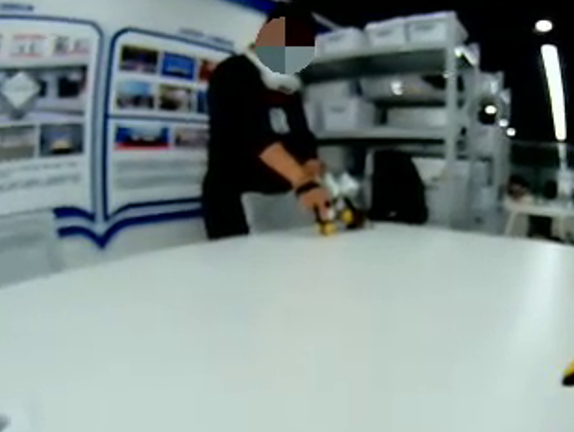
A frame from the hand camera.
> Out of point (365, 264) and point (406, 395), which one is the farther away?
point (365, 264)
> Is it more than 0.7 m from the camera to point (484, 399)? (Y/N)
N
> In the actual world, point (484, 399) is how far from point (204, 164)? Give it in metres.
2.395 m
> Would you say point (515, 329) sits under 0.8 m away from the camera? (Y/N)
Y
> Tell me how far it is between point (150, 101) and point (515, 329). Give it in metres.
2.217 m
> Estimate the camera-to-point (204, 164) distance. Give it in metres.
2.523 m
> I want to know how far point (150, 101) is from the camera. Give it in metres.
2.174 m
